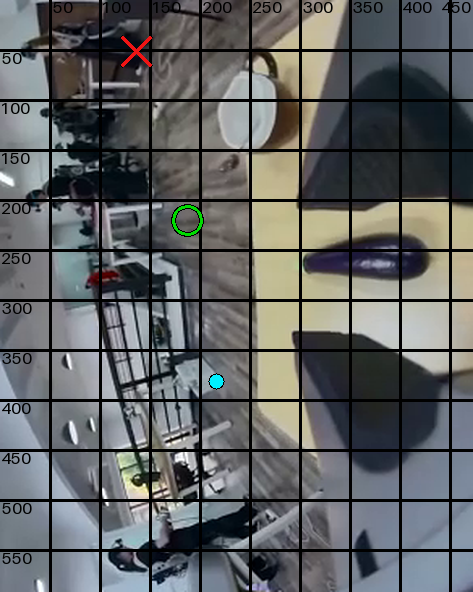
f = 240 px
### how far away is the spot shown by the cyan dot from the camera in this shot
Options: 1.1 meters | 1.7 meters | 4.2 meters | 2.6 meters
2.6 meters

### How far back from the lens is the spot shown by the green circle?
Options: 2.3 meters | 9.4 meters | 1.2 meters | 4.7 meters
2.3 meters

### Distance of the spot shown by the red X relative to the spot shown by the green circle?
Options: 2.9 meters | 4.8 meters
2.9 meters

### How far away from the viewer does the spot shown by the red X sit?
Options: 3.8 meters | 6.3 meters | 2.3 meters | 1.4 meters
2.3 meters

